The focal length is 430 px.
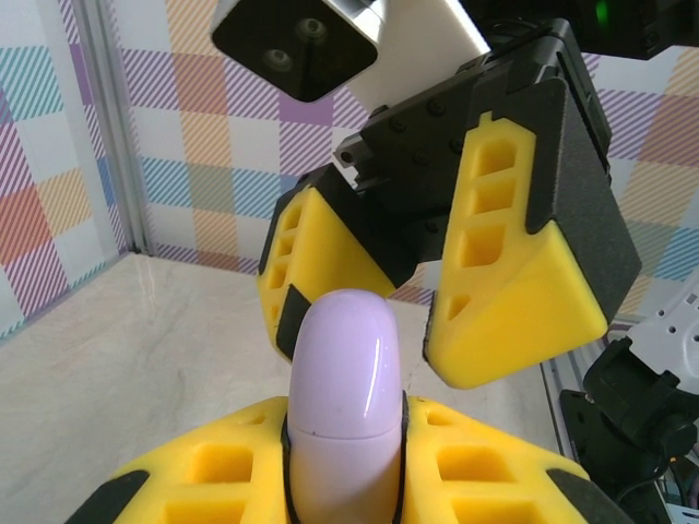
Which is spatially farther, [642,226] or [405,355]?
[642,226]

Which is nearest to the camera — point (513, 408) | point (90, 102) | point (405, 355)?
point (513, 408)

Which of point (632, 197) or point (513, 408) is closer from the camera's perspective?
point (513, 408)

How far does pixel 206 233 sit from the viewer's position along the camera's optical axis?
0.82 meters

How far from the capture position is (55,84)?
0.63m

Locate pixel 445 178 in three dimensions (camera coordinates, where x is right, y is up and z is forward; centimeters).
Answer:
(3.7, 3.1, 15.6)

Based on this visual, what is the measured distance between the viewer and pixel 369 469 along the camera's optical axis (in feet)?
0.22

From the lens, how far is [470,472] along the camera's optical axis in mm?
68

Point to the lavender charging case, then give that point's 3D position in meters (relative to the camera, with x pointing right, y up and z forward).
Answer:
(342, 404), at (0.000, -0.022, 0.066)

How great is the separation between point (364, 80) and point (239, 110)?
58.6 cm

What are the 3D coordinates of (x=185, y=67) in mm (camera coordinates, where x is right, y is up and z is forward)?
(-251, 312, 676)

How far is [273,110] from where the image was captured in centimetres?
67.9

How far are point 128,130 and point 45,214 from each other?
20.1 cm

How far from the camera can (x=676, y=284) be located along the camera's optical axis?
664mm

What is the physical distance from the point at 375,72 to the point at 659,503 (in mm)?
495

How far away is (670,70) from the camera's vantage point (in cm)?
53.2

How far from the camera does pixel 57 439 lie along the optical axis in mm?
448

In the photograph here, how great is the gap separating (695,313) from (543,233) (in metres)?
0.38
